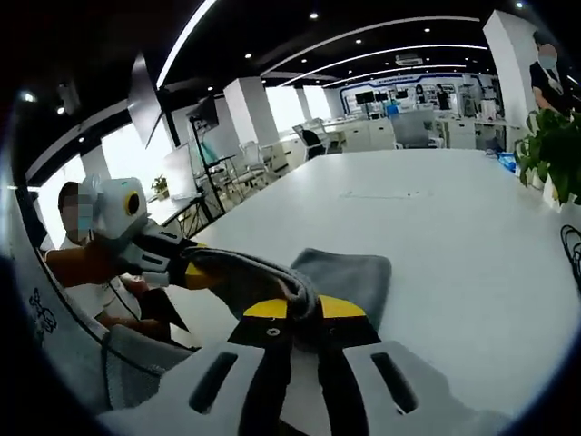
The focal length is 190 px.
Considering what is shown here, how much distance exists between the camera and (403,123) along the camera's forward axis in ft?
6.561

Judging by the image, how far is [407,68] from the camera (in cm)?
442.8

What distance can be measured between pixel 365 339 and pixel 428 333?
216mm

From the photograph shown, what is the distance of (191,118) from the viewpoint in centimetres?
166.3

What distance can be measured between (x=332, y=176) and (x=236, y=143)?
4.783m

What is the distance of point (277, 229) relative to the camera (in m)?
0.555

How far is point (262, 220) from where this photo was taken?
2.096 feet

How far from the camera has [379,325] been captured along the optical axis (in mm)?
220

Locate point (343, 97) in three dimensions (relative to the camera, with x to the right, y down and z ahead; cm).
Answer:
(161.1, -424.2, 605.8)

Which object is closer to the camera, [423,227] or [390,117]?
[423,227]

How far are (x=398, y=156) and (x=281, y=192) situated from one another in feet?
2.024

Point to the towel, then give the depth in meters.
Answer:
(349,277), 0.321 meters

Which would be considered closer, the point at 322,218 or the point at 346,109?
the point at 322,218

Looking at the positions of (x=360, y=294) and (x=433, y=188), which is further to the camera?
(x=433, y=188)

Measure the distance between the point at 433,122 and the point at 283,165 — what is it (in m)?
3.318

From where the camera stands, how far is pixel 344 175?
0.815 meters

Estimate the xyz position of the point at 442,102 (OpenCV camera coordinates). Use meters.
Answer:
(4.431, -3.424, 3.963)

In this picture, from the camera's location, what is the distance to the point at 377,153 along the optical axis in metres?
1.003
